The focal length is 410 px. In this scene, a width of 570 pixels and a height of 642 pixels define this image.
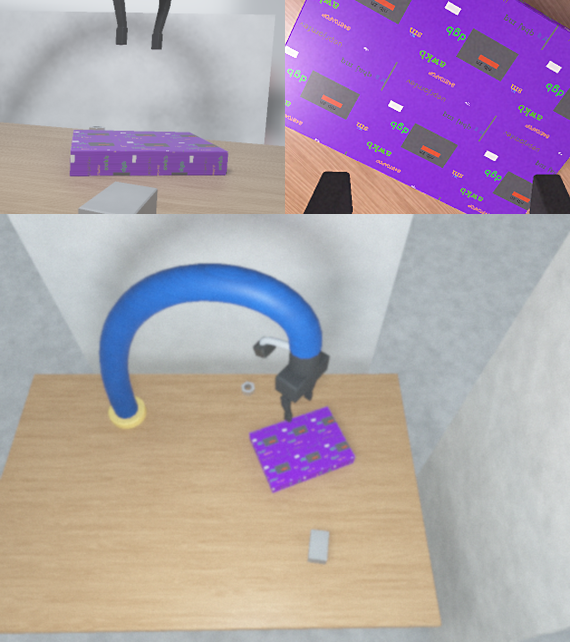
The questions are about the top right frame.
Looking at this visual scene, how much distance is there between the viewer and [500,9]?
0.838 ft

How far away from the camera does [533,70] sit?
0.271 metres

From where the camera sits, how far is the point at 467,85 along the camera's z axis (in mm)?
276

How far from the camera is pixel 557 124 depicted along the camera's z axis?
0.286m

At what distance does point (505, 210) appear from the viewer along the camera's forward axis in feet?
1.036

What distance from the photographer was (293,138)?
0.335 metres

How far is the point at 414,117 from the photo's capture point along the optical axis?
287mm
